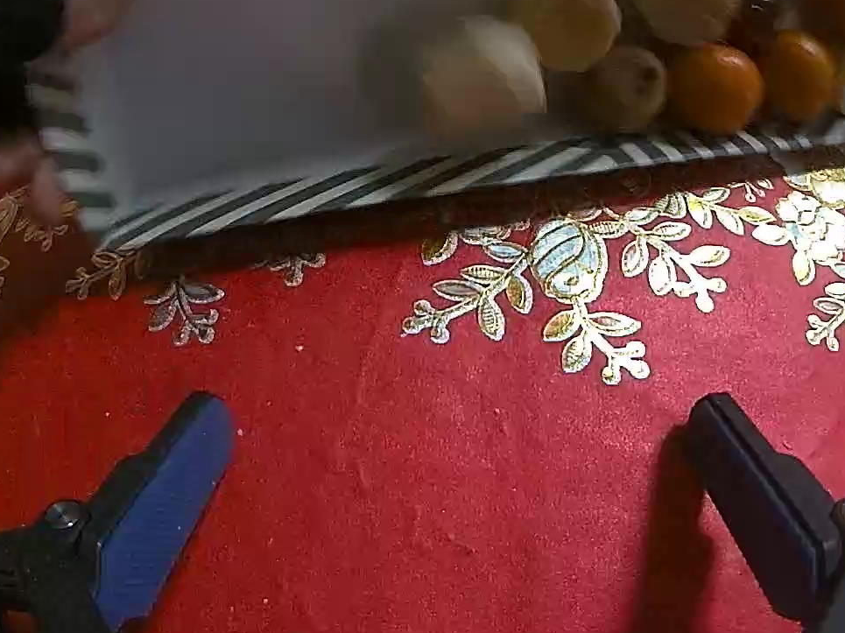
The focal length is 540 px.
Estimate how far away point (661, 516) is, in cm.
9.8
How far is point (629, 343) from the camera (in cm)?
12.3
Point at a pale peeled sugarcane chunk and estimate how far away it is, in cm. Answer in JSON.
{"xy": [482, 79], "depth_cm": 12.4}
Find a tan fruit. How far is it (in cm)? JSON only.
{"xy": [564, 8], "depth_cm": 12.5}
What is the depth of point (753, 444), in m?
0.082
